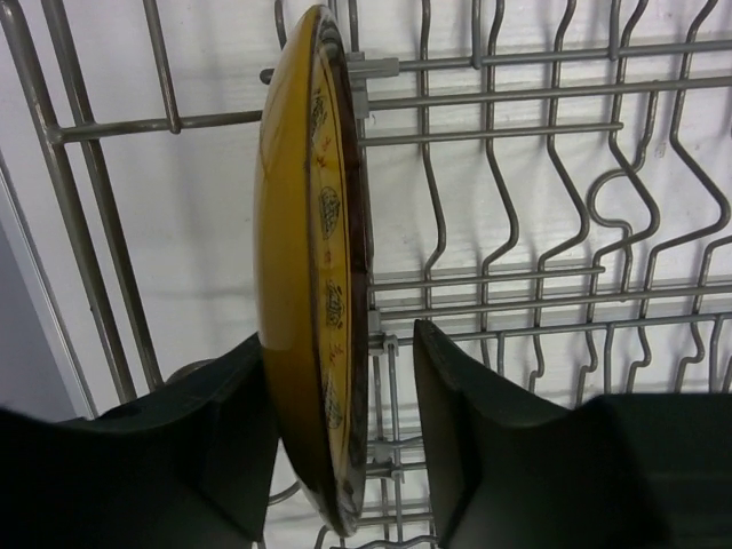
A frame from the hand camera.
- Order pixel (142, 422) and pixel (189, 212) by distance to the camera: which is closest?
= pixel (142, 422)
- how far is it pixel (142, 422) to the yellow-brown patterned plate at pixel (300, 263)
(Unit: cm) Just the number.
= 3.3
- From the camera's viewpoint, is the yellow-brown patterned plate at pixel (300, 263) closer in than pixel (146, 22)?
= yes
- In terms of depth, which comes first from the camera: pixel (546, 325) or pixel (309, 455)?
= pixel (309, 455)
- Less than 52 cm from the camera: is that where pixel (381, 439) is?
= yes
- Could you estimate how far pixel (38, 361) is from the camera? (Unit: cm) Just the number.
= 24.3
